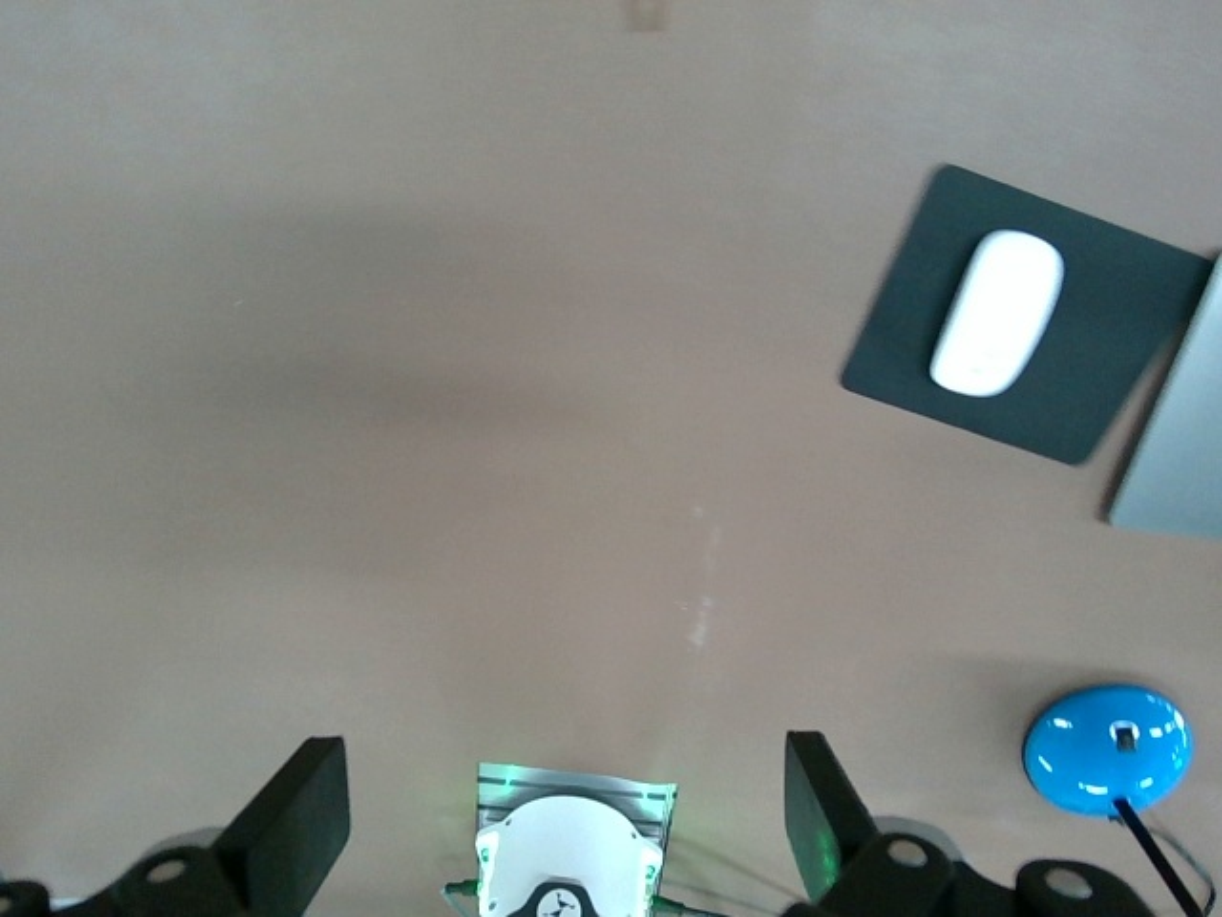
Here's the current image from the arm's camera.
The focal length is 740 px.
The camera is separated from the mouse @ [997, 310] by 48.7cm.
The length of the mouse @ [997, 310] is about 11.1cm.
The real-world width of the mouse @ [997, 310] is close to 6.3cm.
